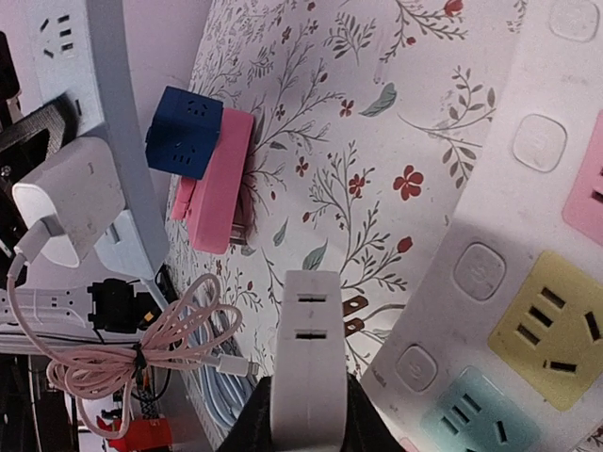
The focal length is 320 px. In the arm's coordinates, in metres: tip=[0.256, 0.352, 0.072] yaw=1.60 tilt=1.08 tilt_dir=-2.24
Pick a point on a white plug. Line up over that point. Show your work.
White plug: pixel (309, 330)
Spot straight below the gripper: (382, 366)
Error right in the image ≈ 0.015 m, ignoring height (the point only appears left of the landing spot because of the viewpoint)
Error up in the image ≈ 0.023 m
Image right, in the arm's axes = (cos(yaw), sin(yaw)) = (cos(1.60), sin(1.60)) = (-0.029, 1.000)
Image up, in the arm's axes = (-sin(yaw), cos(yaw)) = (-1.000, -0.029)
Move = error right × image right + error up × image up = 0.015 × (-0.029, 1.000) + 0.023 × (-1.000, -0.029) = (-0.023, 0.014) m
Target = tip + move = (0.256, 0.352) + (-0.023, 0.014) = (0.233, 0.366) m
Distance to move = √((-0.023)² + 0.014²) = 0.027 m
Lined up to begin with (within 0.02 m)? 0.027 ≥ 0.02, so no
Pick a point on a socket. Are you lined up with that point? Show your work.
Socket: pixel (490, 169)
Spot straight below the gripper: (382, 366)
Error right in the image ≈ 0.049 m
Error up in the image ≈ 0.066 m
Image right, in the arm's axes = (cos(yaw), sin(yaw)) = (cos(1.60), sin(1.60)) = (-0.029, 1.000)
Image up, in the arm's axes = (-sin(yaw), cos(yaw)) = (-1.000, -0.029)
Move = error right × image right + error up × image up = 0.049 × (-0.029, 1.000) + 0.066 × (-1.000, -0.029) = (-0.067, 0.047) m
Target = tip + move = (0.256, 0.352) + (-0.067, 0.047) = (0.189, 0.399) m
Distance to move = √((-0.067)² + 0.047²) = 0.082 m
Lined up (within 0.02 m)? 0.082 ≥ 0.02, so no
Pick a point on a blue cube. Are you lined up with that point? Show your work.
Blue cube: pixel (184, 132)
Spot straight below the gripper: (382, 366)
Error right in the image ≈ -0.167 m
Error up in the image ≈ 0.157 m
Image right, in the arm's axes = (cos(yaw), sin(yaw)) = (cos(1.60), sin(1.60)) = (-0.029, 1.000)
Image up, in the arm's axes = (-sin(yaw), cos(yaw)) = (-1.000, -0.029)
Move = error right × image right + error up × image up = -0.167 × (-0.029, 1.000) + 0.157 × (-1.000, -0.029) = (-0.152, -0.172) m
Target = tip + move = (0.256, 0.352) + (-0.152, -0.172) = (0.104, 0.180) m
Distance to move = √((-0.152)² + (-0.172)²) = 0.230 m
Lined up (within 0.02 m)? 0.230 ≥ 0.02, so no
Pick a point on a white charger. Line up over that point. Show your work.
White charger: pixel (71, 194)
Spot straight below the gripper: (382, 366)
Error right in the image ≈ -0.047 m
Error up in the image ≈ 0.066 m
Image right, in the arm's axes = (cos(yaw), sin(yaw)) = (cos(1.60), sin(1.60)) = (-0.029, 1.000)
Image up, in the arm's axes = (-sin(yaw), cos(yaw)) = (-1.000, -0.029)
Move = error right × image right + error up × image up = -0.047 × (-0.029, 1.000) + 0.066 × (-1.000, -0.029) = (-0.065, -0.049) m
Target = tip + move = (0.256, 0.352) + (-0.065, -0.049) = (0.191, 0.303) m
Distance to move = √((-0.065)² + (-0.049)²) = 0.081 m
Lined up to begin with (within 0.02 m)? 0.081 ≥ 0.02, so no
